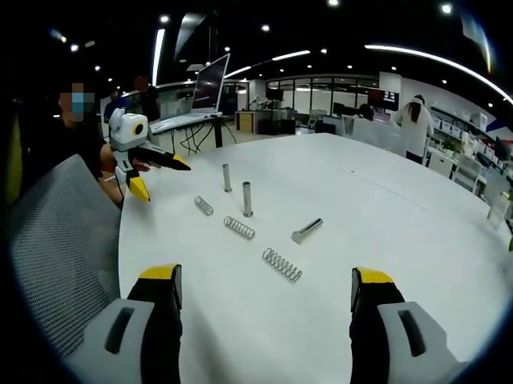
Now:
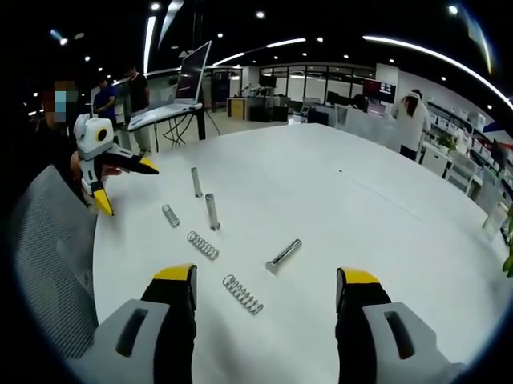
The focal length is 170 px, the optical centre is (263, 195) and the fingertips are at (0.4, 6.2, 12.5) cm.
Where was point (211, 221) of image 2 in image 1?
[245, 208]
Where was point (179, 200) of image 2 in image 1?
[209, 193]
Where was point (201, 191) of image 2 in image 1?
[230, 186]
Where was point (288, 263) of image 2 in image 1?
[312, 235]
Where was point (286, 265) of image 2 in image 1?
[310, 236]
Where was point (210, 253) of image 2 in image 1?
[247, 233]
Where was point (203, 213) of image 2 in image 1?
[236, 203]
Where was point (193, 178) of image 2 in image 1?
[224, 174]
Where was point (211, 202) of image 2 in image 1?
[247, 190]
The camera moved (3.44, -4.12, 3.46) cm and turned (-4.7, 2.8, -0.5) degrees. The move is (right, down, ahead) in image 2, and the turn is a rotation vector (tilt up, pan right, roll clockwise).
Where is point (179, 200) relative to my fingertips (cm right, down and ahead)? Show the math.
Same point in image 1: (209, 193)
Lens distortion: too large to triangulate
Depth by eye ≈ 30.2 cm
Right of the camera ≈ -16.3 cm
Down from the camera ≈ 1.0 cm
From the fingertips = (right, down, depth) − fingertips = (-16.3, 1.0, 30.2) − (0.4, 6.2, 12.5) = (-16.7, -5.2, 17.7) cm
Is that point where the fingertips would close? no
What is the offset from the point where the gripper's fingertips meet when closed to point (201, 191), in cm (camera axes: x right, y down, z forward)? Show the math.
Same point in image 1: (230, 186)
Lens distortion: too large to triangulate
Depth by eye ≈ 31.6 cm
Right of the camera ≈ -12.0 cm
Down from the camera ≈ -0.7 cm
From the fingertips = (right, down, depth) − fingertips = (-12.0, -0.7, 31.6) − (0.4, 6.2, 12.5) = (-12.4, -6.9, 19.1) cm
Is that point where the fingertips would close? no
